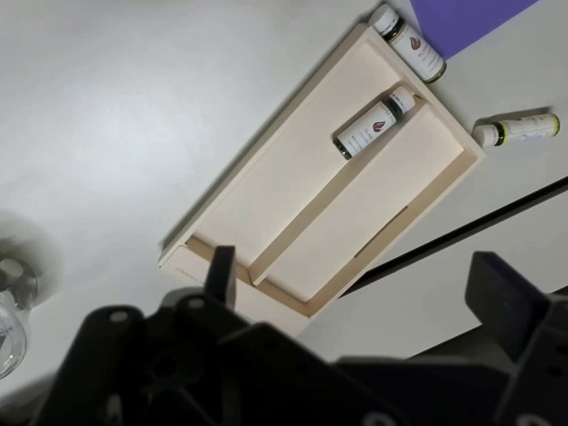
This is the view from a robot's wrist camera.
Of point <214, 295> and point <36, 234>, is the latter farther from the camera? yes
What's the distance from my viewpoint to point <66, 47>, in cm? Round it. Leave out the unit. 34
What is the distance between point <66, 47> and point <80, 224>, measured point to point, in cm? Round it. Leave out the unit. 16
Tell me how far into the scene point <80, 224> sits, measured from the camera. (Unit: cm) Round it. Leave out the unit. 41
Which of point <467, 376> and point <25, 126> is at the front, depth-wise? point <467, 376>
